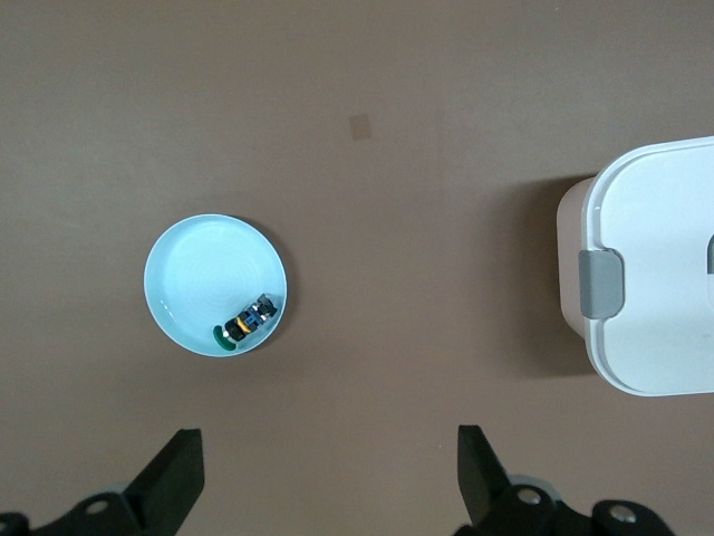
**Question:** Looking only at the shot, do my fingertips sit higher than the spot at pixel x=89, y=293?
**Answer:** No.

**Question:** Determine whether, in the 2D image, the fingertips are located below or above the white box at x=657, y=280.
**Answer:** In the 2D image, the fingertips are below the white box at x=657, y=280.

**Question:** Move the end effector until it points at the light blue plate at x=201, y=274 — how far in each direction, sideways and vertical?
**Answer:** Adjust 19.8 cm left and 2.5 cm up.

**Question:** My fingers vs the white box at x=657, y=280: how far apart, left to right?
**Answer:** Probably 27.9 cm right.

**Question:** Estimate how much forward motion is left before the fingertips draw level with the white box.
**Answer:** Still 22.8 cm.

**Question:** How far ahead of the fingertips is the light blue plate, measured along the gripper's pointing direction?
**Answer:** I'd say 40.2 cm.

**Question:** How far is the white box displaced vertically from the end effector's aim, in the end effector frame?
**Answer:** Looks like 3.5 cm up.

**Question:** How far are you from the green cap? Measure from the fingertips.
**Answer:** About 39.0 cm from the green cap.

